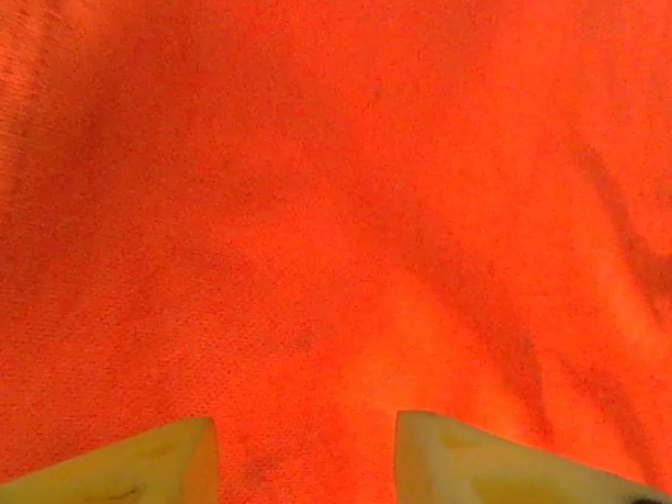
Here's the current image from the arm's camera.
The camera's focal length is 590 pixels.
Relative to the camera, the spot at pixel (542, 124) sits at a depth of 28.8 cm.
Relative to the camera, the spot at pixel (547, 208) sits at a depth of 29.2 cm.
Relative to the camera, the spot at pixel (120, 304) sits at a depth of 16.1 cm.
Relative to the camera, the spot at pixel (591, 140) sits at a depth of 31.7 cm.
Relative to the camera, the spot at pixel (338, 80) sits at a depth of 20.7 cm.
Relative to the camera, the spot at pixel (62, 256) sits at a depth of 15.0 cm.
